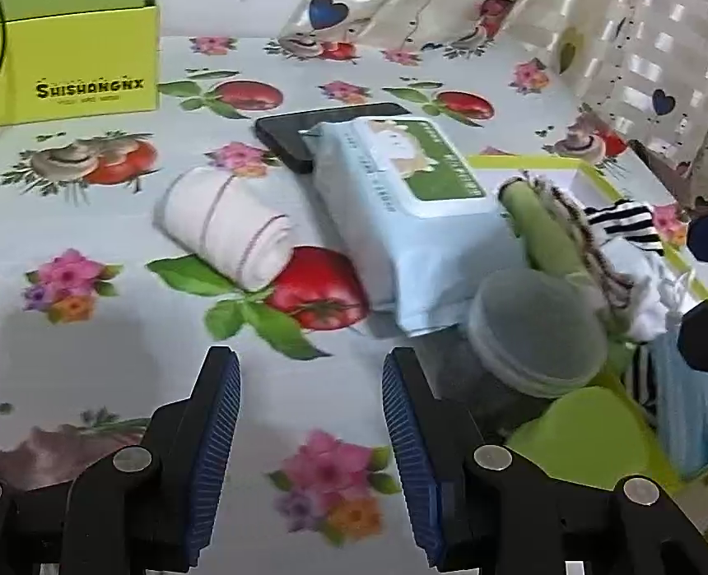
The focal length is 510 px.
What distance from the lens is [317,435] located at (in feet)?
0.741

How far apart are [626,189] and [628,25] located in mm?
453

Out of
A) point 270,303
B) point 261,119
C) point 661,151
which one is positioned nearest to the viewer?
point 270,303

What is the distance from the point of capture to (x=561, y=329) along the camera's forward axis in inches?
8.83

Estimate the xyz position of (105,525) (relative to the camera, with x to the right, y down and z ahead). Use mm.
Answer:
(-35, 36, 62)

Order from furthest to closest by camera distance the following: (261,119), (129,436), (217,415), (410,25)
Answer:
1. (410,25)
2. (261,119)
3. (129,436)
4. (217,415)

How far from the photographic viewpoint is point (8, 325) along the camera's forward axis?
220mm

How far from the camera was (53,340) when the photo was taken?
0.730 feet

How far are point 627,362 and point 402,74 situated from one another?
0.437 metres

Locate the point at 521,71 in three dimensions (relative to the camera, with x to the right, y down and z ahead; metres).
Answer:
(0.212, -0.260, 0.560)

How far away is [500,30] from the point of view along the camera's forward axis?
595 mm

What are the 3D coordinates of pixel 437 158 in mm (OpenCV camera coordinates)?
(50, -76, 291)

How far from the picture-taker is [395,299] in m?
0.246

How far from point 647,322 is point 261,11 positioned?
519mm

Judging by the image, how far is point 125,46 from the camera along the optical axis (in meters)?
0.343

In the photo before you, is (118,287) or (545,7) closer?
(118,287)

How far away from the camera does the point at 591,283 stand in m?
0.245

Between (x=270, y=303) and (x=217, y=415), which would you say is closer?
(x=217, y=415)

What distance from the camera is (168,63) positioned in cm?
47.1

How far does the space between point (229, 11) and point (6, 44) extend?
29.2 centimetres

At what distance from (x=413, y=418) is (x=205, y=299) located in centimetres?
19.5

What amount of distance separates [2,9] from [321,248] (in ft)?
1.004

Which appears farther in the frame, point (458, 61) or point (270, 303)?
point (458, 61)
